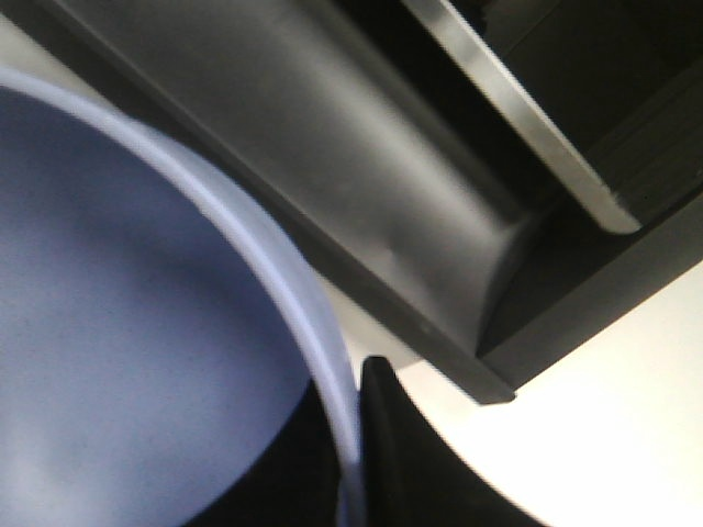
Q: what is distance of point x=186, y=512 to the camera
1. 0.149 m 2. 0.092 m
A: 1.
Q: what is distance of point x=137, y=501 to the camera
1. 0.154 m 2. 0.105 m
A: 1.
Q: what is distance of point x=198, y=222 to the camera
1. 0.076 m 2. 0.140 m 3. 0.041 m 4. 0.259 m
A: 2.
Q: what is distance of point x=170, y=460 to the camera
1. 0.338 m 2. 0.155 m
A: 2.
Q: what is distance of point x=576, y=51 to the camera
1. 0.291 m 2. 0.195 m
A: 1.
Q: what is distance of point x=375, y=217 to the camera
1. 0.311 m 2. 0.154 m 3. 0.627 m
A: 1.
